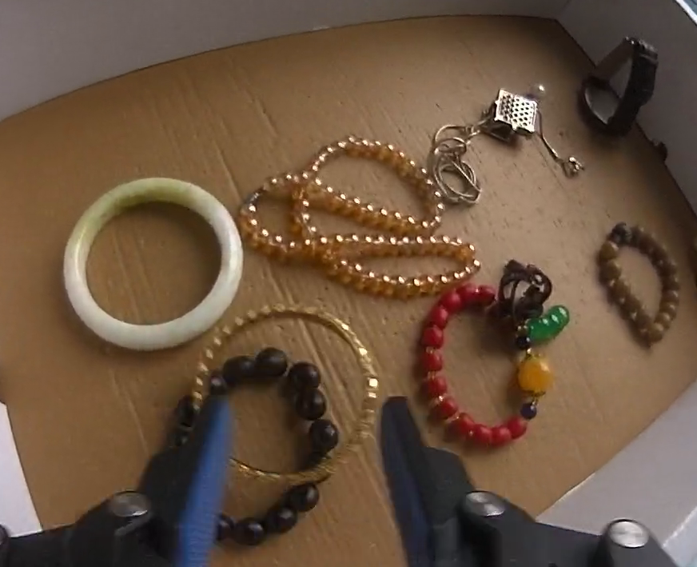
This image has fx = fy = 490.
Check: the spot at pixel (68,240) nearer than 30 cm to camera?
Yep
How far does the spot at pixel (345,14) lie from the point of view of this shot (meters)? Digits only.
0.275
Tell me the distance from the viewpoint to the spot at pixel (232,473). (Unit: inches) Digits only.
7.1
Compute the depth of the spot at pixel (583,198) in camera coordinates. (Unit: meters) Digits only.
0.279
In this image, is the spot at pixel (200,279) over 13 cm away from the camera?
Yep
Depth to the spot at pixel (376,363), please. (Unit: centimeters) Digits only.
21.0
